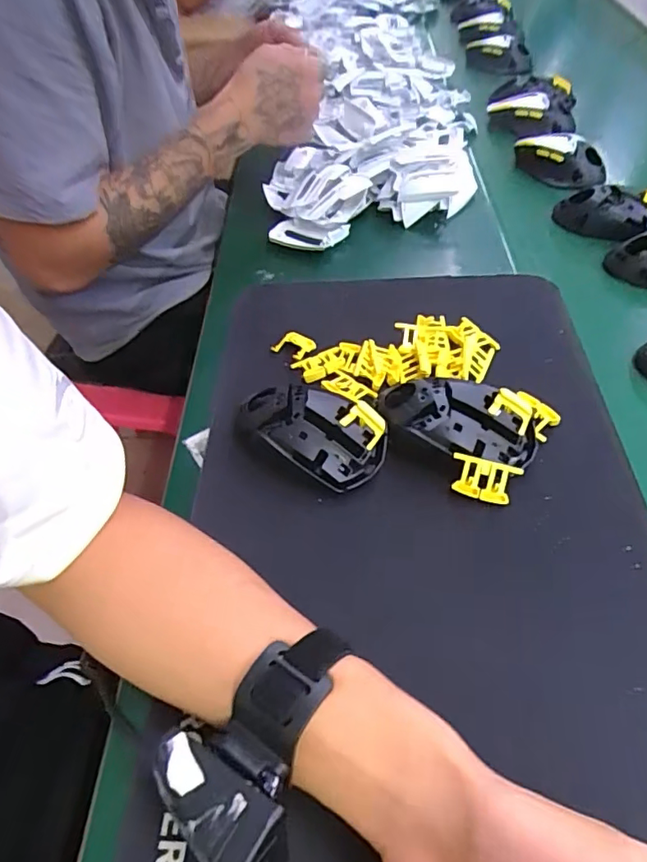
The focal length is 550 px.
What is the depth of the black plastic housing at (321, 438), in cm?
39.1
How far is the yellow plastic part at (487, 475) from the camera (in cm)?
36.5
